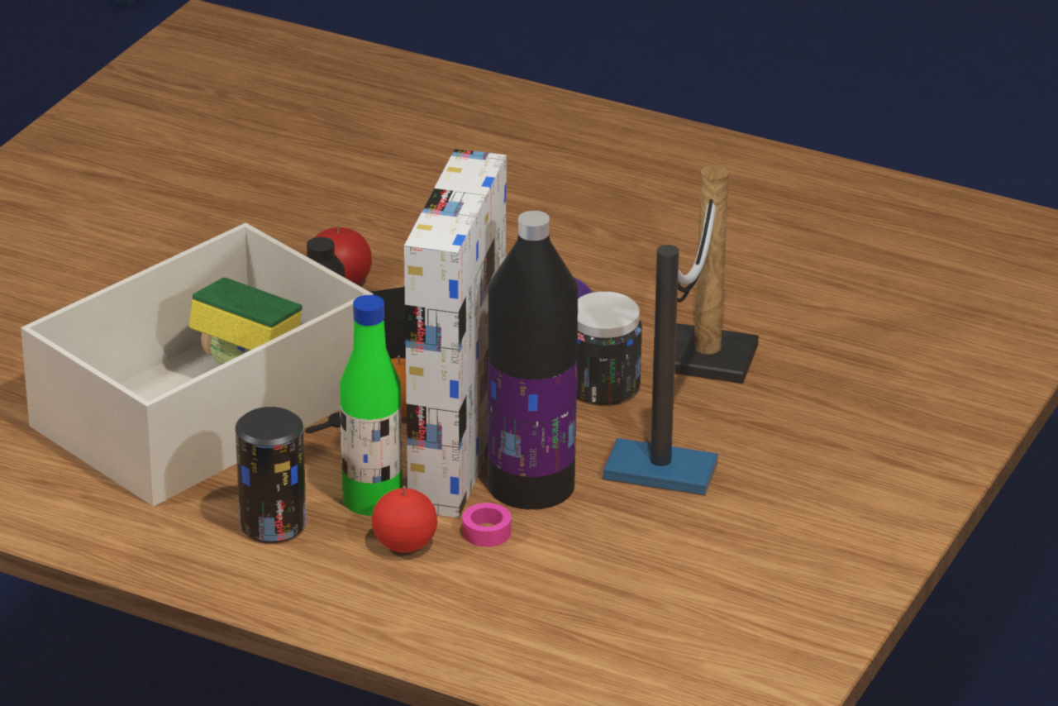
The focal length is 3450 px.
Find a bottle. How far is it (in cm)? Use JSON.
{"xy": [532, 372], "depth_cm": 334.7}
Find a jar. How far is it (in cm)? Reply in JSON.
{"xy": [608, 347], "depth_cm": 355.1}
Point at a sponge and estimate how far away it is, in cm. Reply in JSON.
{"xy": [242, 313], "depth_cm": 353.4}
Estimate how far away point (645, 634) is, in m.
3.266
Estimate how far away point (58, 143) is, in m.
4.054
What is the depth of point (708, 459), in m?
3.486
